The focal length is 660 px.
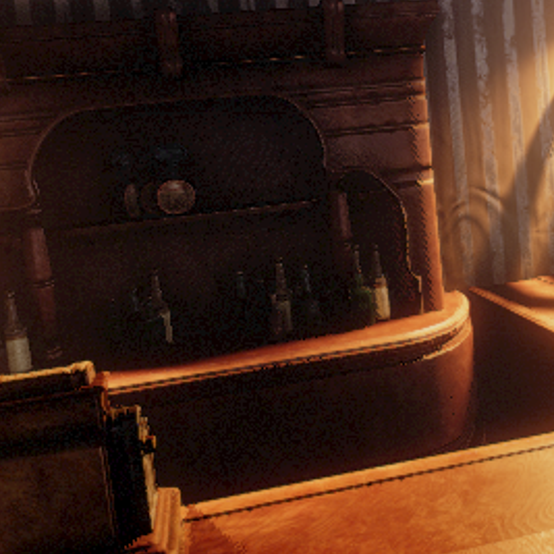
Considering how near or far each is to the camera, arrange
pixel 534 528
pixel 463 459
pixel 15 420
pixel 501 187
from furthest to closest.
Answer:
pixel 501 187 > pixel 463 459 > pixel 534 528 > pixel 15 420

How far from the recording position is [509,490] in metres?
2.08

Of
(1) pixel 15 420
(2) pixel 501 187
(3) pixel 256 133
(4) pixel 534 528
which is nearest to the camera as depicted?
(1) pixel 15 420

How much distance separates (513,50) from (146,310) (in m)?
2.97

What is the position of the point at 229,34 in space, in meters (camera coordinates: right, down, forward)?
(-0.26, -1.38, 3.66)

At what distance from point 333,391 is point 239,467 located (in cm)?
64

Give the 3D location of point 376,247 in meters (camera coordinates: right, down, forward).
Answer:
(0.62, -0.19, 4.03)

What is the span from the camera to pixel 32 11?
13.1 ft

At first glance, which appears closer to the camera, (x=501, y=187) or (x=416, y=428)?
(x=416, y=428)

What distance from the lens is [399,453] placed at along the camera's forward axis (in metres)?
3.84

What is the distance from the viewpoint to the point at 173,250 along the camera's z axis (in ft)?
14.0

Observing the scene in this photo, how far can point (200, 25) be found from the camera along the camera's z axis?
3.60 meters

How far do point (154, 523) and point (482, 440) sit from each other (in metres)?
2.86

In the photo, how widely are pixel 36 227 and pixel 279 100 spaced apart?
163cm

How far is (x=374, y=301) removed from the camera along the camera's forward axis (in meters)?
4.06

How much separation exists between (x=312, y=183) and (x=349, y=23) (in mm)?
1053

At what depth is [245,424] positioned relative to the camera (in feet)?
12.2

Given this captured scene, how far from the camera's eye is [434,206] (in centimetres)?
408

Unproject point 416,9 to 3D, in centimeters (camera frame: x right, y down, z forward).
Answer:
(82, -158, 371)

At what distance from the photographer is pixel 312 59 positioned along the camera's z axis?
379 cm

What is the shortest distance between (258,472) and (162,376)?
2.44 feet

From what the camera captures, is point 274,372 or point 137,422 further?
point 274,372

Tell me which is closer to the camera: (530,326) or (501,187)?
(530,326)
